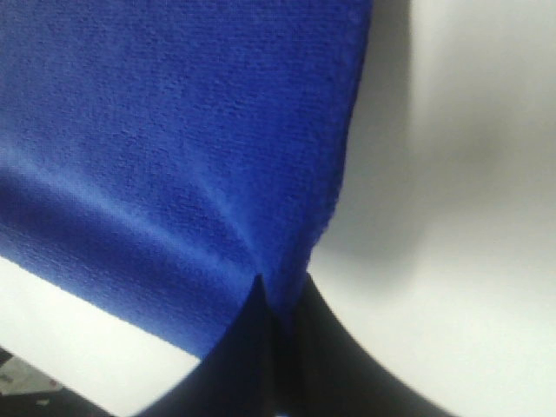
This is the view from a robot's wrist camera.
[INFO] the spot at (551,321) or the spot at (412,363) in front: the spot at (551,321)
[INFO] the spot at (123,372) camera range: 30.4 cm
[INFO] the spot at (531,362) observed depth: 13.5 cm
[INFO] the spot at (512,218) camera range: 11.4 cm
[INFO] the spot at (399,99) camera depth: 11.0 cm
